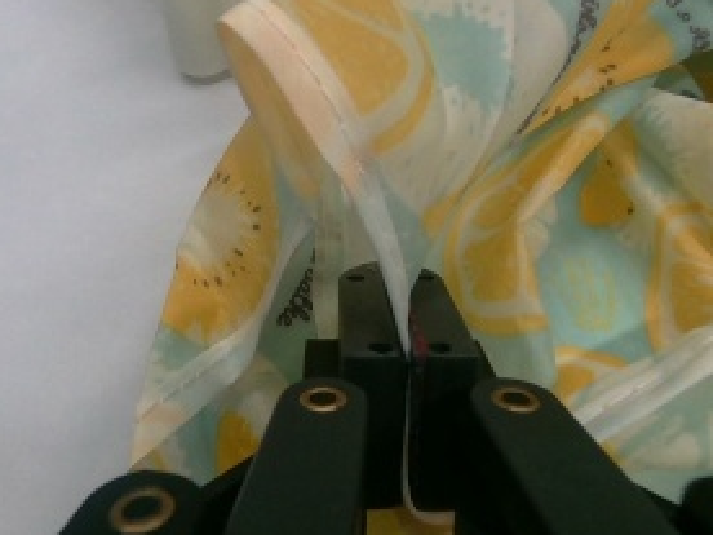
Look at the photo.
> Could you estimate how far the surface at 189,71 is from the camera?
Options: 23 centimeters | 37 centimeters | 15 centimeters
15 centimeters
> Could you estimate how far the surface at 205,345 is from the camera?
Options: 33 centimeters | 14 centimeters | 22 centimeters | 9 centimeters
9 centimeters
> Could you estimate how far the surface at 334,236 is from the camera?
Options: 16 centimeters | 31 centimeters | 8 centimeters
8 centimeters
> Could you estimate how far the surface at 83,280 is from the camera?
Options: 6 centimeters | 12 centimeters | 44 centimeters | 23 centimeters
12 centimeters
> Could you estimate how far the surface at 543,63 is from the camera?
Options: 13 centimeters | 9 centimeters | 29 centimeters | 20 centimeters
9 centimeters
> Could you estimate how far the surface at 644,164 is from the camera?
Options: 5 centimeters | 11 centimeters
11 centimeters
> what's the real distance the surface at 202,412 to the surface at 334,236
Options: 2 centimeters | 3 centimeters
3 centimeters
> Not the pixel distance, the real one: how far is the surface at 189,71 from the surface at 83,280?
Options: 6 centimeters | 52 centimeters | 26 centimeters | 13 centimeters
6 centimeters
